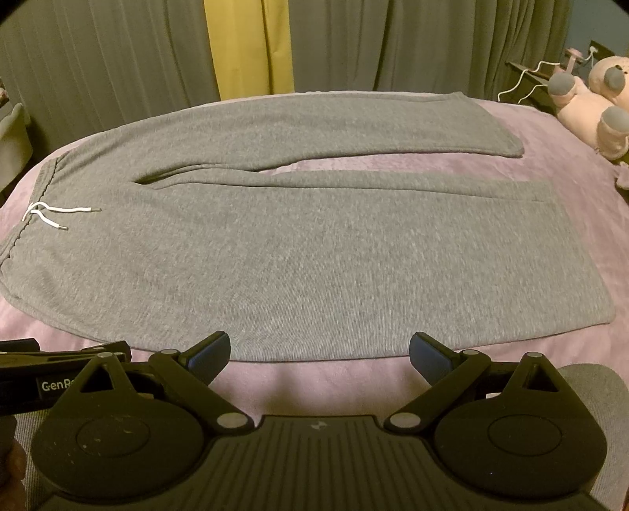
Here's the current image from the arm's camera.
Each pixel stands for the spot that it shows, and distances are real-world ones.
Let me check the distance from the spot at (x=508, y=425) to the spot at (x=426, y=116).
Answer:
550mm
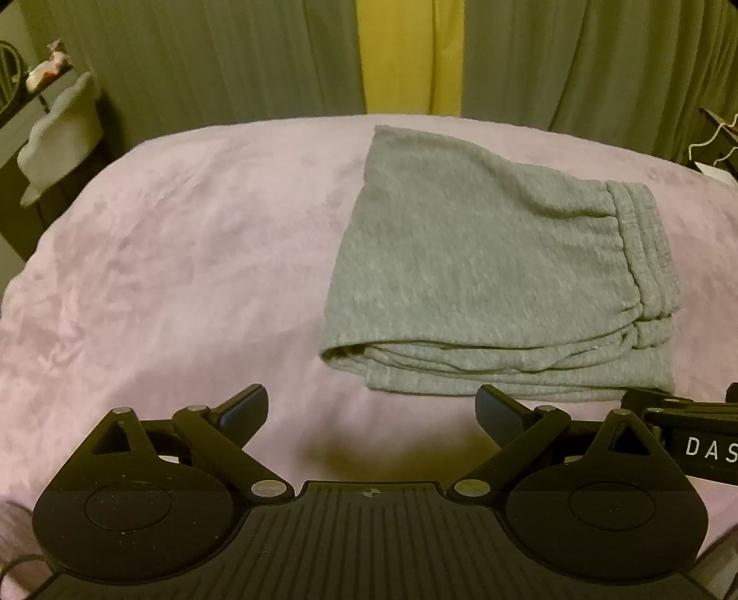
Let me check the distance from the spot at (x=467, y=403) to the spot at (x=136, y=102).
Answer:
1699mm
